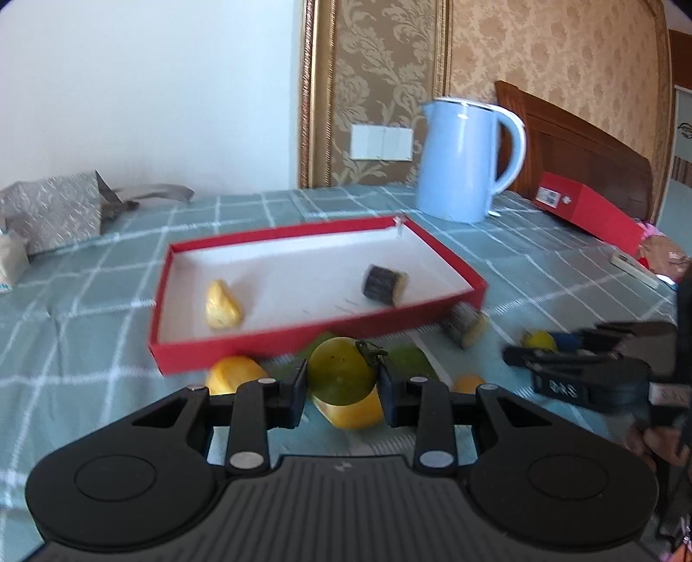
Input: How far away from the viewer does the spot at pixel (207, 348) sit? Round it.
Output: 9 inches
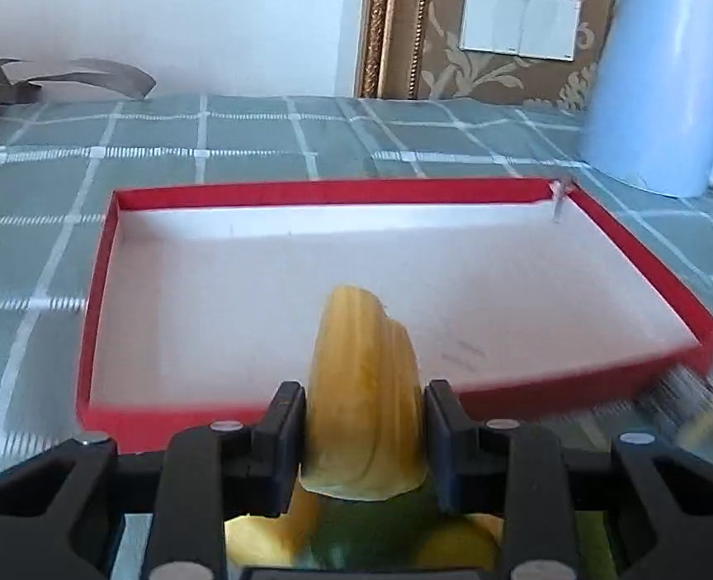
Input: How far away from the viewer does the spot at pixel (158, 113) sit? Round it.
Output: 23 inches
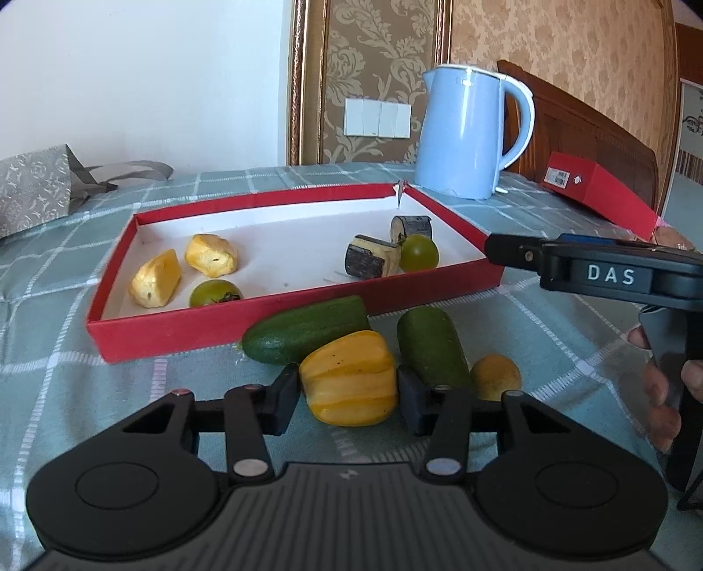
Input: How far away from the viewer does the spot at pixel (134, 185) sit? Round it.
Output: 21 inches
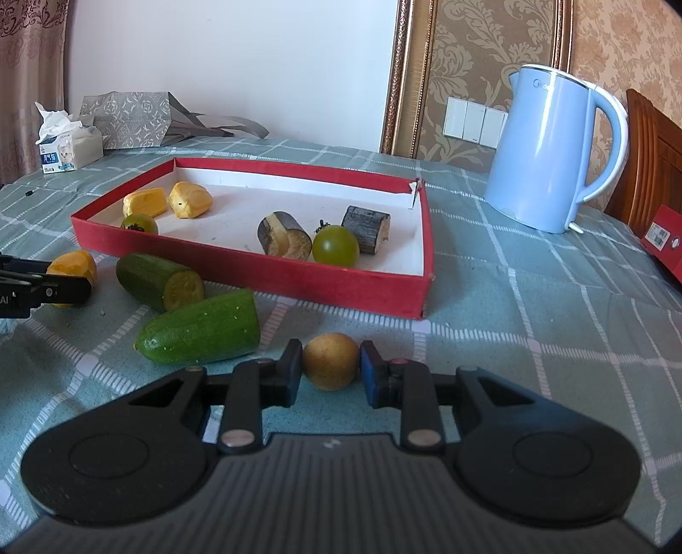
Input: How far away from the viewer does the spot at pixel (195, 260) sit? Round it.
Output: 8 inches
